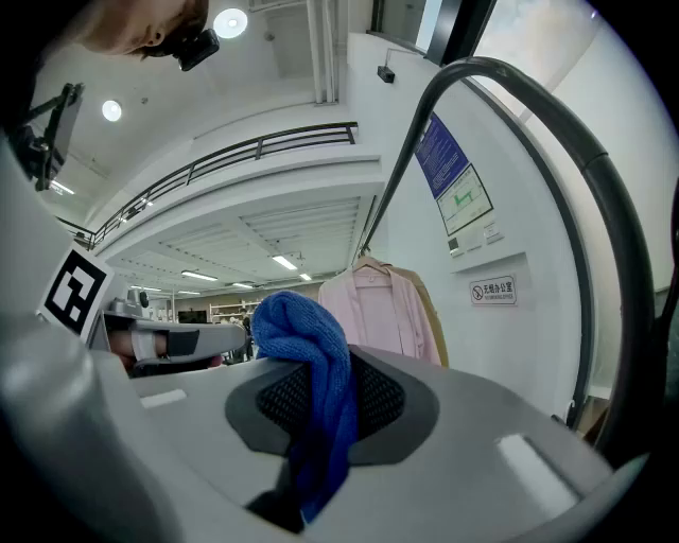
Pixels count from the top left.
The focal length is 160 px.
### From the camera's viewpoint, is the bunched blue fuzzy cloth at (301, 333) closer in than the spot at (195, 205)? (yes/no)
Yes

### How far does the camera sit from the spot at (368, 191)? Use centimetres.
159.6 cm

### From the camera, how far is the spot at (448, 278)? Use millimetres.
782 mm

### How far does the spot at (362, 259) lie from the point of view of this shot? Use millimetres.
760 mm

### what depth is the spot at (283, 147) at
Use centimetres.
177.6 cm

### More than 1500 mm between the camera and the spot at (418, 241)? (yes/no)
No

